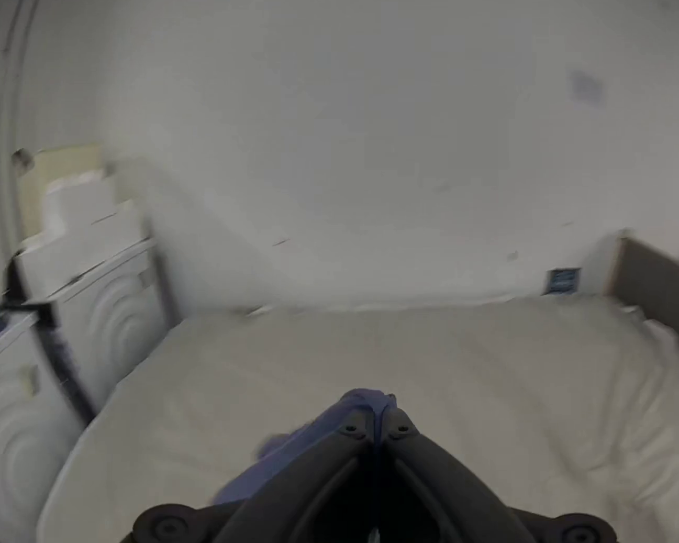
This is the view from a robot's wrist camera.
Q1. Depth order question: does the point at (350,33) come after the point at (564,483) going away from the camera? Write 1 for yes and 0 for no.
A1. 1

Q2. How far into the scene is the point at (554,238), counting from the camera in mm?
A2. 1076 mm

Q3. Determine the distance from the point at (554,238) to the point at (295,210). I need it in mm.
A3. 1130 mm

